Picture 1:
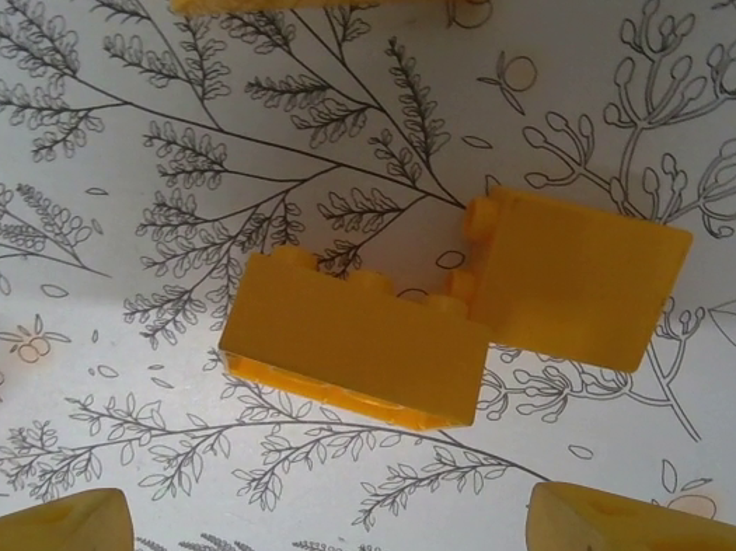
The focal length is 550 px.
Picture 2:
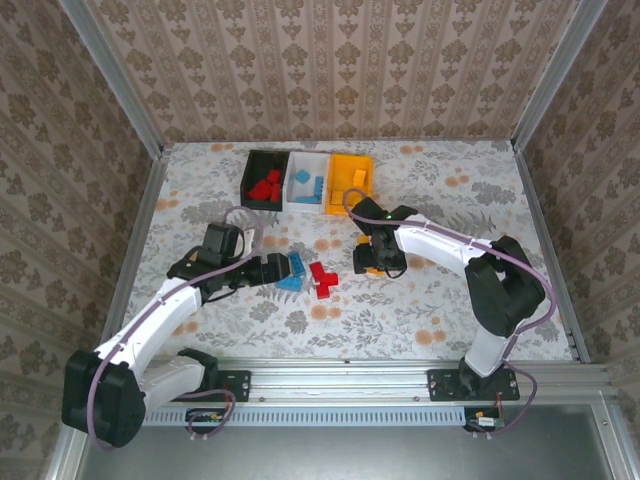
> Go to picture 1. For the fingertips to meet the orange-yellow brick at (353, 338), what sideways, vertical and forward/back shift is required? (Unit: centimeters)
0.5 centimeters to the right, 2.4 centimeters up, 1.7 centimeters forward
